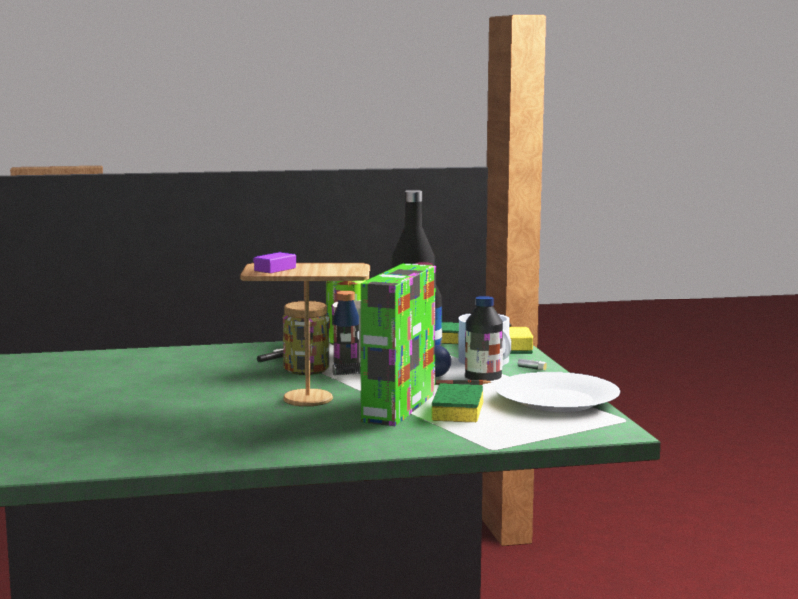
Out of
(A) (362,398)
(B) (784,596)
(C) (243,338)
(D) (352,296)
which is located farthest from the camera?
(B) (784,596)

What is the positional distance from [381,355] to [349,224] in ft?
2.646

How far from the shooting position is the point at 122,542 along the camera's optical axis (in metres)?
2.615

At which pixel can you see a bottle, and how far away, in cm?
(483, 341), 205.9 cm

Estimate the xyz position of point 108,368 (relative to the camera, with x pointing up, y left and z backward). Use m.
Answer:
(-0.121, 0.507, -2.154)

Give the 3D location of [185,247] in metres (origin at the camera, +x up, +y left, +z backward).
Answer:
(0.107, 0.436, -2.518)

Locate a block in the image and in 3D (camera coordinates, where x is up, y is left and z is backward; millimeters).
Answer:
(274, 262), at (57, 190, -1891)

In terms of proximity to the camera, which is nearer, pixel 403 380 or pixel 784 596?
pixel 403 380

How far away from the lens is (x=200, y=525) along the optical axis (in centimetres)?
264.4

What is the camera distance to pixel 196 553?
2654 mm

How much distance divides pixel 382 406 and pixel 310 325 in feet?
1.013

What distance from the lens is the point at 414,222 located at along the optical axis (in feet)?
7.127

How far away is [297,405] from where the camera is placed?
193.3 centimetres

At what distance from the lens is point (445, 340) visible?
232.8 centimetres

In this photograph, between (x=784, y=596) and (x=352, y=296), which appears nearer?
(x=352, y=296)

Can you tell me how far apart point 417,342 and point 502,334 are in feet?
0.777

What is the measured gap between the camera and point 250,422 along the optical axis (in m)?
1.850

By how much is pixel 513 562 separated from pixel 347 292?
5.401ft

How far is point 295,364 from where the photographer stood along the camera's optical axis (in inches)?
82.83
